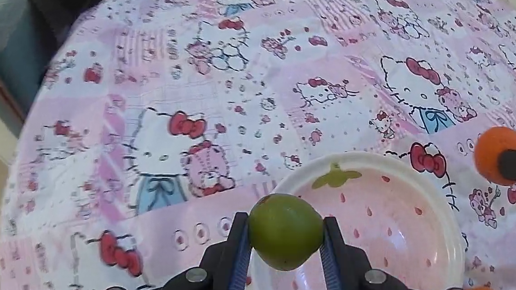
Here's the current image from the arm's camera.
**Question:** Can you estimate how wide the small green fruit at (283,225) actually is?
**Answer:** 1.2 inches

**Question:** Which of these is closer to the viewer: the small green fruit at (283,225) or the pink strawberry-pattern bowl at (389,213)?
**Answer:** the small green fruit

